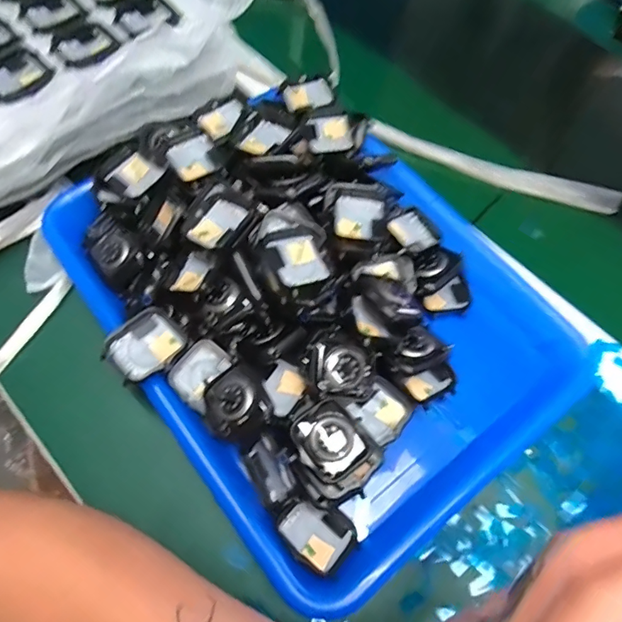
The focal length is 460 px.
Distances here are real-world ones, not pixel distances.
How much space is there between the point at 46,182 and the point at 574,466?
42.6 cm

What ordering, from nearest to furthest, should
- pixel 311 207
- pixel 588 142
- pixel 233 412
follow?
pixel 233 412
pixel 311 207
pixel 588 142

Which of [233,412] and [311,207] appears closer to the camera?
[233,412]

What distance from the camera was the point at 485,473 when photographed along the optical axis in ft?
0.90

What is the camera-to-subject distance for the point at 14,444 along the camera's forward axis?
0.77m

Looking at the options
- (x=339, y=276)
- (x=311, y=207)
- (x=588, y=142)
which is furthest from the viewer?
(x=588, y=142)

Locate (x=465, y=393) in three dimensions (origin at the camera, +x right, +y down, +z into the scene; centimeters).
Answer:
(10.6, 5.7, 31.8)

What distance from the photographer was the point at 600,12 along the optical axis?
535mm

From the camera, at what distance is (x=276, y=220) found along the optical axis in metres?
0.31

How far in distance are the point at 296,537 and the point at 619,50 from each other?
61.4cm

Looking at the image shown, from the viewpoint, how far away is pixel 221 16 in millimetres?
361

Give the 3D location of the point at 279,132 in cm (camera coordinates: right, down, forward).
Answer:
(-2.4, -13.2, 34.8)

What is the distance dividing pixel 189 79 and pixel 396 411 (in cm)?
30.4

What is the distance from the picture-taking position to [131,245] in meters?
0.32

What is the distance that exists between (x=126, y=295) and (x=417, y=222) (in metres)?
0.22

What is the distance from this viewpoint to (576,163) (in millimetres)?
904

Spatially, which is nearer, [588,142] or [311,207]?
[311,207]

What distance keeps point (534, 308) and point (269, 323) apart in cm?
18.8

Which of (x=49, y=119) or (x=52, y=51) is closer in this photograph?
(x=49, y=119)

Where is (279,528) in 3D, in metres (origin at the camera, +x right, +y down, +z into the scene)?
(-0.018, 0.127, 0.267)

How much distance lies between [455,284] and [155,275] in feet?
0.70

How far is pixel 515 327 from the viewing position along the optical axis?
1.084 feet

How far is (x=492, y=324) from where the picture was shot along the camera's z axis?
0.33 metres
